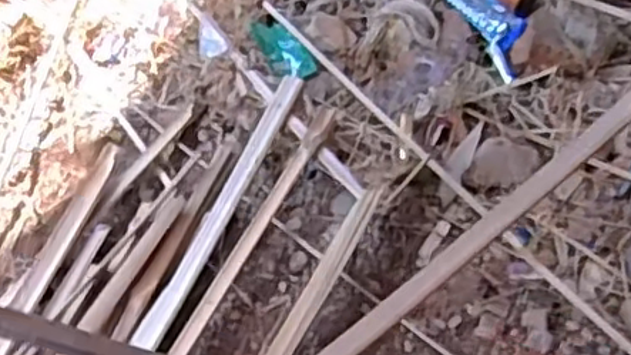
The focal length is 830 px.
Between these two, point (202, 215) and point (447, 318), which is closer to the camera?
point (447, 318)

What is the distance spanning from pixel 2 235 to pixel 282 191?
0.367 metres

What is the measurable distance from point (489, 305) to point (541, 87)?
29.8cm

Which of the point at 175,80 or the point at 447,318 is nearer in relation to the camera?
the point at 447,318

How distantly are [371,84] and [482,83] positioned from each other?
14.3cm

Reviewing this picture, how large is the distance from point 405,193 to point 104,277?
36.8 cm

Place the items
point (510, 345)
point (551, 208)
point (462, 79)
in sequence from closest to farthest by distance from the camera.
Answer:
point (510, 345) < point (551, 208) < point (462, 79)

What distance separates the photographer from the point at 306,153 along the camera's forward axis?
1.022 m

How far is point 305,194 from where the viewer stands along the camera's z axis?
3.439 ft

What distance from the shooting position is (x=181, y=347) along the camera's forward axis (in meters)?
0.888

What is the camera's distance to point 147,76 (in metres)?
1.183

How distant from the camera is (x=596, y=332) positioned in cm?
88.2

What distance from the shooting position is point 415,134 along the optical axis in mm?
1046

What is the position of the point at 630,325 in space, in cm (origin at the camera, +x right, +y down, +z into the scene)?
(34.4, 16.1, 88.7)

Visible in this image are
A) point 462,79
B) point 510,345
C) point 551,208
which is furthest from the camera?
point 462,79

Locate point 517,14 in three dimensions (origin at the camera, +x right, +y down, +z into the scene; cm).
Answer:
(26.0, -20.7, 107.5)

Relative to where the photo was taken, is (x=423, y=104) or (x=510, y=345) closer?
(x=510, y=345)

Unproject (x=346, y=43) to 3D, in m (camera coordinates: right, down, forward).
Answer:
(0.043, -0.178, 1.134)

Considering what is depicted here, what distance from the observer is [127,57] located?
120.2 centimetres

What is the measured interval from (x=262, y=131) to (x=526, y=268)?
0.361 meters

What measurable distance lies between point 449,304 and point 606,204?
232mm

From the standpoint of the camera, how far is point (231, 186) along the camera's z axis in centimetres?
101.2

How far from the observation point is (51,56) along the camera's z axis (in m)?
1.216
